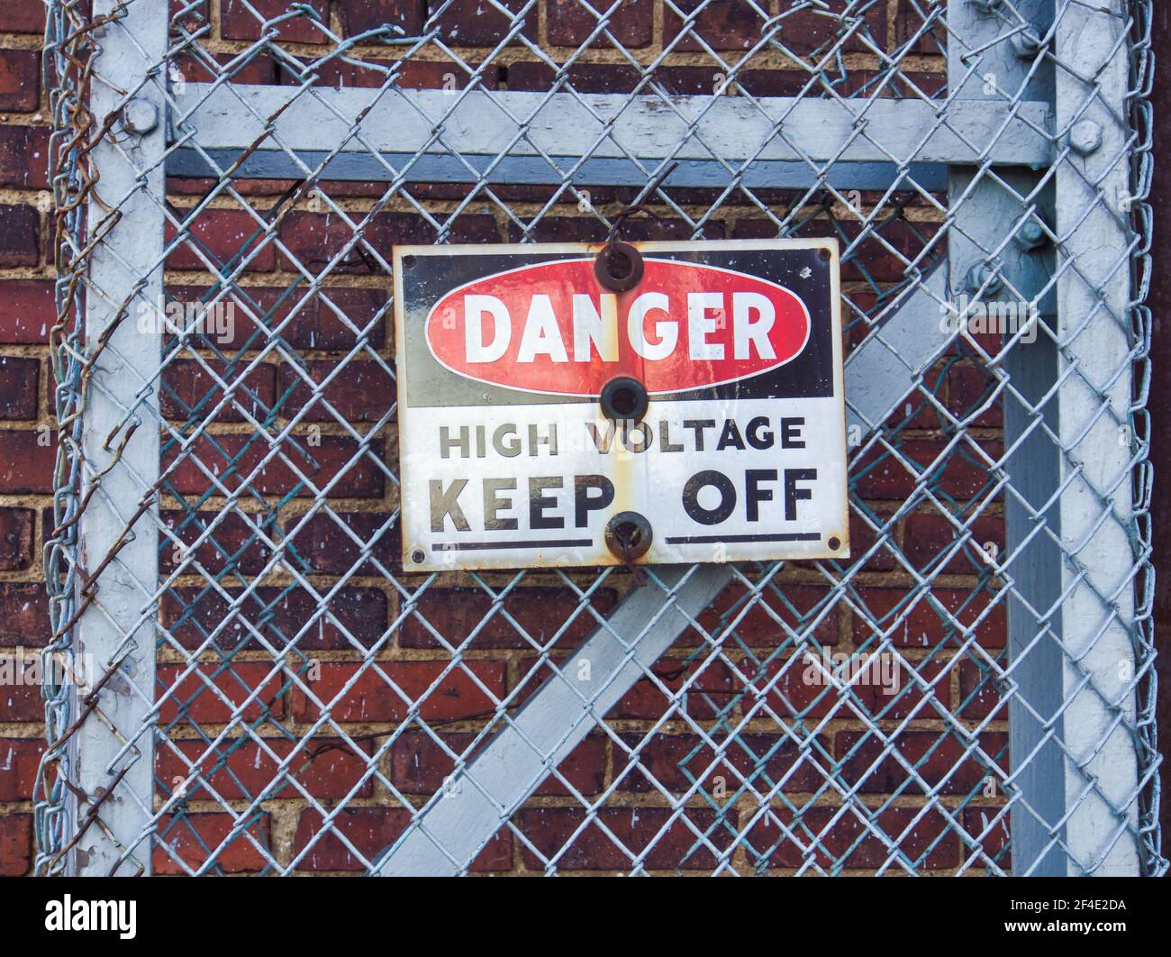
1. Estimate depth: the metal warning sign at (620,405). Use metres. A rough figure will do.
Measured from the camera, the metal warning sign at (620,405) is 1.2 meters away.
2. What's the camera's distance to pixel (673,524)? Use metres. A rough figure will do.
The camera is separated from pixel (673,524) by 1.2 meters.
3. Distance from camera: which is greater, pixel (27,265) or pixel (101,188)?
Of the two, pixel (27,265) and pixel (101,188), the farther is pixel (27,265).
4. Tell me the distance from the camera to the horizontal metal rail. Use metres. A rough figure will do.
By my estimate, the horizontal metal rail is 1.3 meters from the camera.
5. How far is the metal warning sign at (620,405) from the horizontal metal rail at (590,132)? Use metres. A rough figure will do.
The metal warning sign at (620,405) and the horizontal metal rail at (590,132) sit about 0.2 meters from each other.
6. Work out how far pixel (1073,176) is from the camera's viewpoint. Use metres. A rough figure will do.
Pixel (1073,176) lies at roughly 1.3 meters from the camera.
